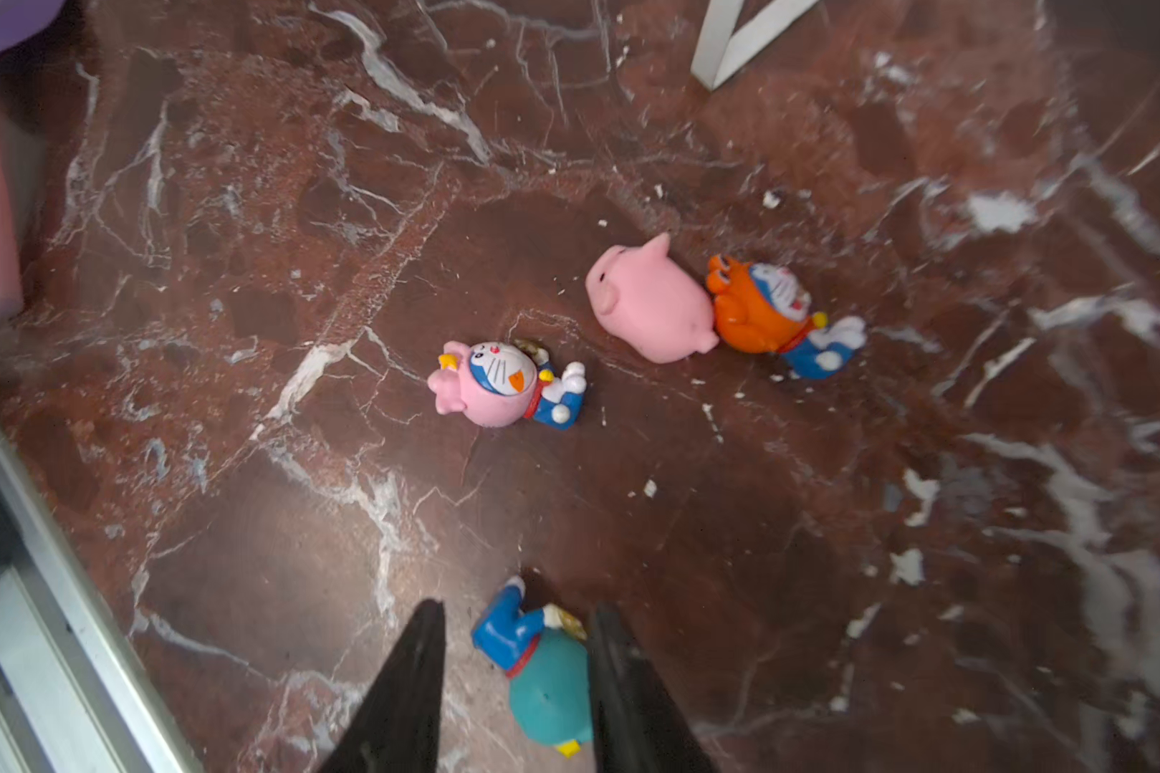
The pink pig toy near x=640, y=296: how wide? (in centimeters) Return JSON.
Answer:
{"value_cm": 3.2}
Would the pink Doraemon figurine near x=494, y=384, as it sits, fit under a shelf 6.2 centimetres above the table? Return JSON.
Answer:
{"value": true}
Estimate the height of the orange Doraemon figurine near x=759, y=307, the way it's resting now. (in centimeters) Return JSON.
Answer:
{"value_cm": 2.8}
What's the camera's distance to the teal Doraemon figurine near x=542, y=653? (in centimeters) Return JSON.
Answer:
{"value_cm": 14.8}
